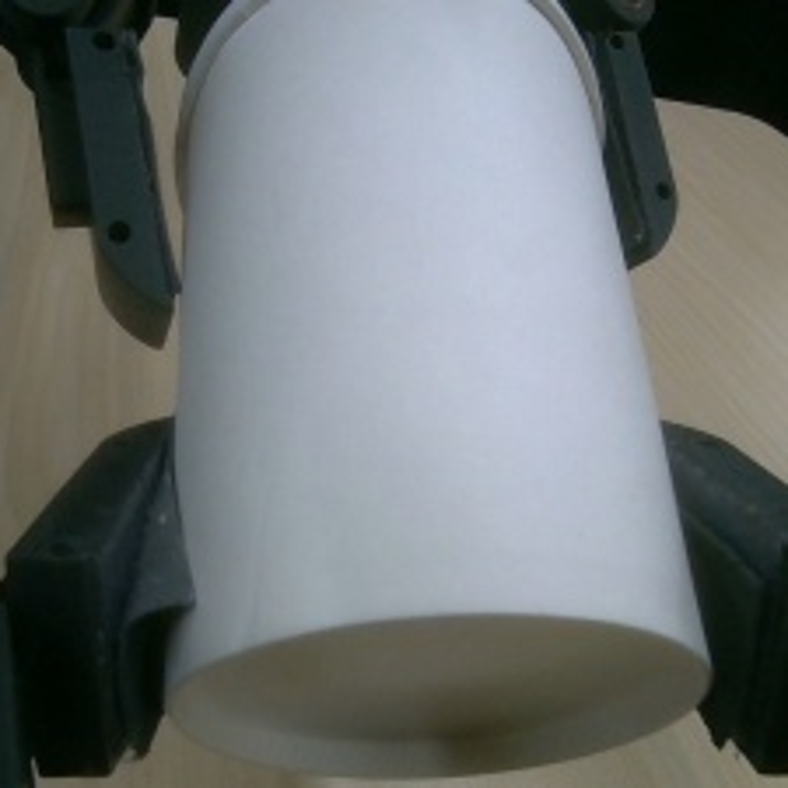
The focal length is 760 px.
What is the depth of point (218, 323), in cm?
7.5
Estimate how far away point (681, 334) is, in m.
0.324
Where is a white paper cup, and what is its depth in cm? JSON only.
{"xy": [439, 628], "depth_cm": 5.8}
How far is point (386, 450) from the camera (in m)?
0.062
